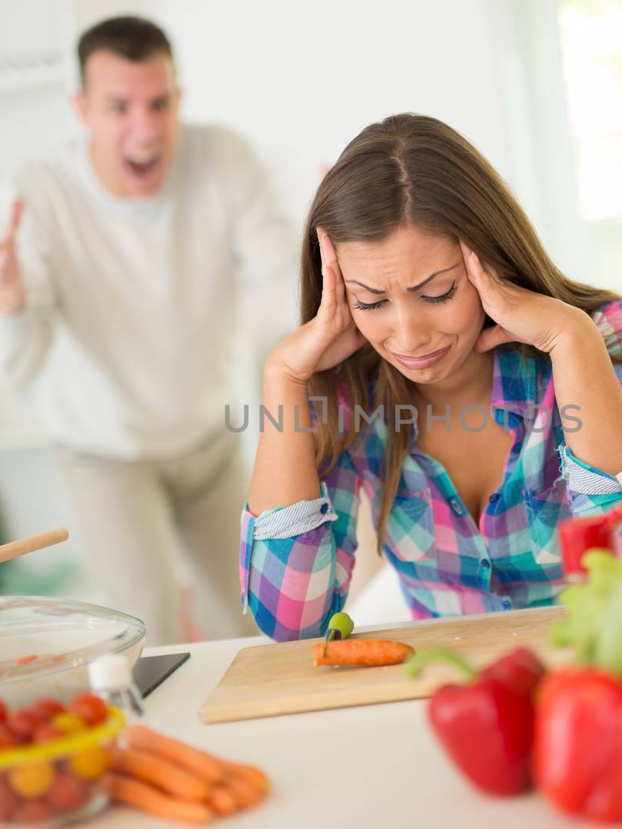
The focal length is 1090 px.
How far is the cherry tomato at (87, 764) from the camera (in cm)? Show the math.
Edges: (70, 764), (110, 764)
True size: about 3.0 cm
Size in the image = 110 - 70 = 40 px
Depth = focal length * true size / size in the image = 1090 * 3.0 / 40 = 81.8 cm
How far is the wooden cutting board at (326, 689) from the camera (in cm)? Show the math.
Edges: (206, 696), (560, 651)
True size: about 37.6 cm
Size in the image = sqrt((560 - 206)^2 + (696 - 651)^2) = 357 px
Depth = focal length * true size / size in the image = 1090 * 37.6 / 357 = 114.8 cm
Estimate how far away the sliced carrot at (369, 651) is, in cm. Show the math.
Edges: (313, 653), (412, 653)
True size: about 10.4 cm
Size in the image = 412 - 313 = 99 px
Depth = focal length * true size / size in the image = 1090 * 10.4 / 99 = 114.5 cm
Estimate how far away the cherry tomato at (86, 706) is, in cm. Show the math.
Edges: (75, 696), (104, 720)
True size: about 3.0 cm
Size in the image = sqrt((104 - 75)^2 + (720 - 696)^2) = 38 px
Depth = focal length * true size / size in the image = 1090 * 3.0 / 38 = 86.1 cm
